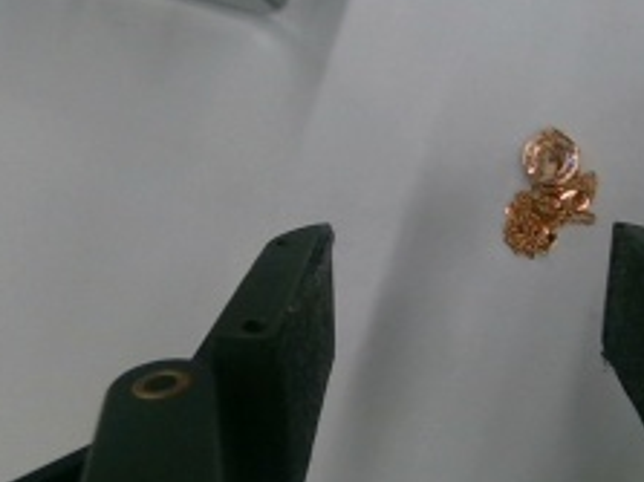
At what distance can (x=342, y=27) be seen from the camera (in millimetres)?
147

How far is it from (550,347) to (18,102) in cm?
14.4

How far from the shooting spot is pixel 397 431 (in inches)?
5.88

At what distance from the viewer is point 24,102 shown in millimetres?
168

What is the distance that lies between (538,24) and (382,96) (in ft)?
0.13

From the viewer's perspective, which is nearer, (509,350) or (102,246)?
(509,350)

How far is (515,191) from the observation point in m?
0.14

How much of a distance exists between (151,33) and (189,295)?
0.07 m

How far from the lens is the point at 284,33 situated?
0.15 metres

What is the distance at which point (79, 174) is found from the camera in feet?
0.54

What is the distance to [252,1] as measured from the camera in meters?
0.14

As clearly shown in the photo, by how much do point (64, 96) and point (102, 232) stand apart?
0.115 ft

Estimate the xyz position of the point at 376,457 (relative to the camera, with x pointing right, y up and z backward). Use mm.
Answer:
(14, -52, -151)

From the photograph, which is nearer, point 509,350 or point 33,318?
point 509,350

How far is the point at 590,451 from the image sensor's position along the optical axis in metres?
0.14

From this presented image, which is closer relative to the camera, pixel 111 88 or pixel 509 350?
pixel 509 350

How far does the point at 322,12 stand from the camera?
0.15 meters

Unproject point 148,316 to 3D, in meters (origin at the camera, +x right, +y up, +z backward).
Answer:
(-0.042, -0.019, -0.163)

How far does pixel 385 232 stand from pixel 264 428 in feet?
0.26

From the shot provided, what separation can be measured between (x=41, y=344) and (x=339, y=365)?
0.255 ft

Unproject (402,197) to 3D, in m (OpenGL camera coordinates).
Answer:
(0.019, 0.010, -0.146)
